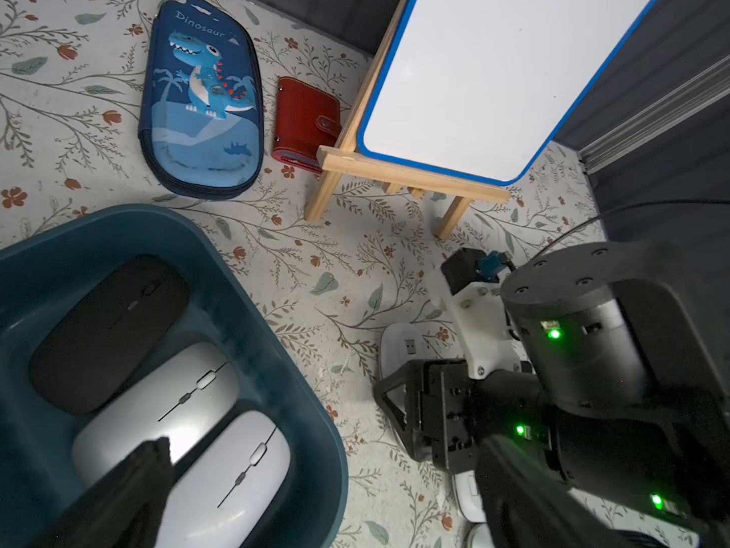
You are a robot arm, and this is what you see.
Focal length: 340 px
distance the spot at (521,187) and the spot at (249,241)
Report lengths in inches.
18.4 in
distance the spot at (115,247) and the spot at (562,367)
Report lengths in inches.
11.1 in
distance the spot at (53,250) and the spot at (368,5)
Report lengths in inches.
19.6 in
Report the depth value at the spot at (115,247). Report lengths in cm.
22.1 cm
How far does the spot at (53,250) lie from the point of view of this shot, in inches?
7.1 in
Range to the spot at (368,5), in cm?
48.0 cm
